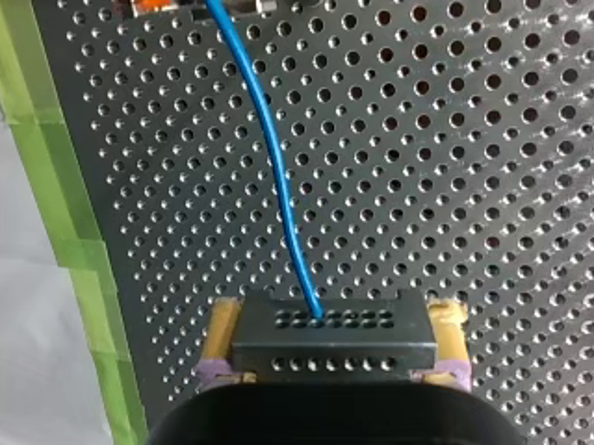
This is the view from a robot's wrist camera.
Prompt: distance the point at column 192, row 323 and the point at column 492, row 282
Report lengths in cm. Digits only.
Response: 23.7

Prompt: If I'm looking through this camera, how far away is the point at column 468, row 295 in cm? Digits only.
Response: 37.2

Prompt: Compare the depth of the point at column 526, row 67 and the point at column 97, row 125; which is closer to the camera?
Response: point at column 526, row 67

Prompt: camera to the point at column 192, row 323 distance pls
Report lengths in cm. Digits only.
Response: 45.6

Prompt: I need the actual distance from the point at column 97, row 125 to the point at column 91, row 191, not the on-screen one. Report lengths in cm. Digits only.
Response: 5.3

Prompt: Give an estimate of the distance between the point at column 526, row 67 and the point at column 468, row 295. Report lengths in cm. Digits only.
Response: 15.1

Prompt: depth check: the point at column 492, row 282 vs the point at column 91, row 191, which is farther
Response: point at column 91, row 191

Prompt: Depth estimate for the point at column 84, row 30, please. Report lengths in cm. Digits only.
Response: 38.3

